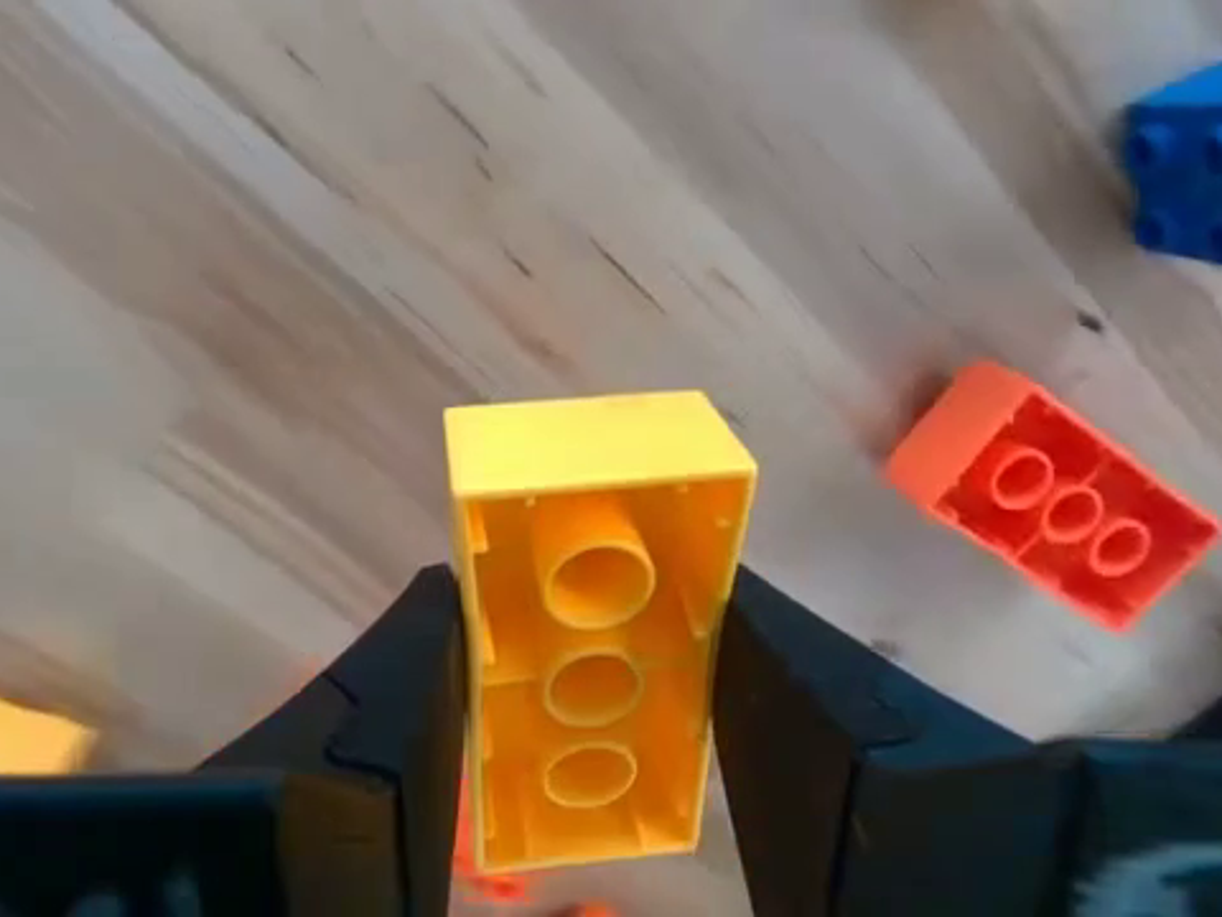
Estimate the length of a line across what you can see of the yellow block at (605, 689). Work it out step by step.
Real size ≈ 6.3 cm
Endpoints: (597, 397), (611, 860)
Size in the image = √((611 − 597)² + (860 − 397)²) = 463 px
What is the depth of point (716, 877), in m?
0.237
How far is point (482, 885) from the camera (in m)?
0.228
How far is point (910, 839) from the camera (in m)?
0.055
